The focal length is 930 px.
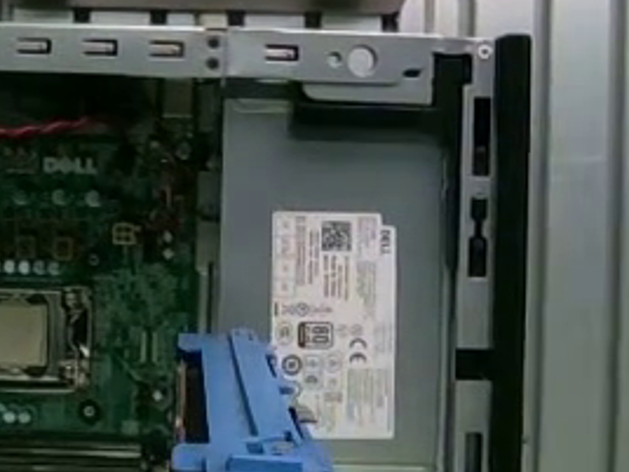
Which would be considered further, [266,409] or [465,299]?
[465,299]

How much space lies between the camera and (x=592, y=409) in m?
0.508

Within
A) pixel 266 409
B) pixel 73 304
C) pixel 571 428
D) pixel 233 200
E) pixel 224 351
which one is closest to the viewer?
pixel 266 409

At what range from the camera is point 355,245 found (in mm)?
325

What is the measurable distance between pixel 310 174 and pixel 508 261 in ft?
0.234

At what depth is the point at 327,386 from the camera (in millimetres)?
326

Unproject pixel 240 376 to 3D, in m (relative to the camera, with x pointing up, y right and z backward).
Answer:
(-0.029, -0.016, -0.196)

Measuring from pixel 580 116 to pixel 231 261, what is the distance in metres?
0.254

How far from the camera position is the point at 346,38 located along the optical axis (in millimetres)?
306

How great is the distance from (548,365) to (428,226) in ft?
0.675

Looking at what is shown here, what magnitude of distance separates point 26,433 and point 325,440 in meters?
0.192

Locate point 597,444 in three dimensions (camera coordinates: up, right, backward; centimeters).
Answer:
(-10.7, 14.4, -51.0)

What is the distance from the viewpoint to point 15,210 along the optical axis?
1.457 ft

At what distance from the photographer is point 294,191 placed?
1.056 ft

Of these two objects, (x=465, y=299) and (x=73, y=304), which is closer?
(x=465, y=299)

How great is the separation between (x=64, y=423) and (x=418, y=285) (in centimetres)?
21.5

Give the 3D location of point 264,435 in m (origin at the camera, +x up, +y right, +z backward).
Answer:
(-0.033, -0.009, -0.159)

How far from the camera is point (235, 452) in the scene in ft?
0.491

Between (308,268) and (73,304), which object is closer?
(308,268)

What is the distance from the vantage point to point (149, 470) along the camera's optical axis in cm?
45.8

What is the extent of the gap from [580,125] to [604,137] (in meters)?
0.014

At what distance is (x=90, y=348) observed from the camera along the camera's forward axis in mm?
452

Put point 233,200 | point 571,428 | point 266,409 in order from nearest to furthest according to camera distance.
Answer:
point 266,409, point 233,200, point 571,428
